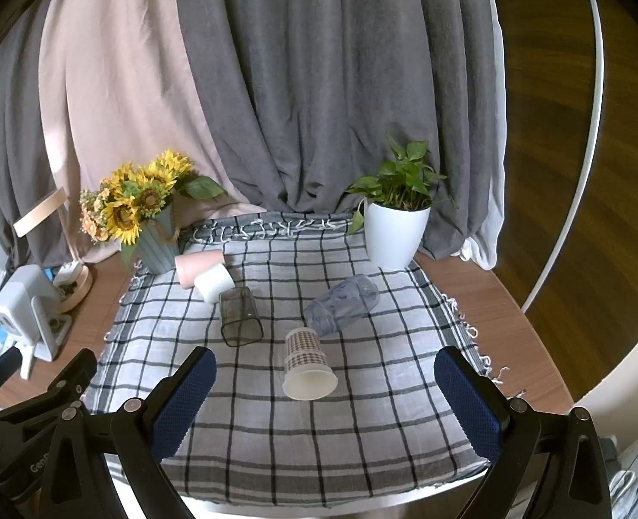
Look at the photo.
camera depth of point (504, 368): 355mm.
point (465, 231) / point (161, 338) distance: 677mm.
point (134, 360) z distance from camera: 376mm.
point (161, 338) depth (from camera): 419mm.
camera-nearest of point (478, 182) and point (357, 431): Point (357, 431).
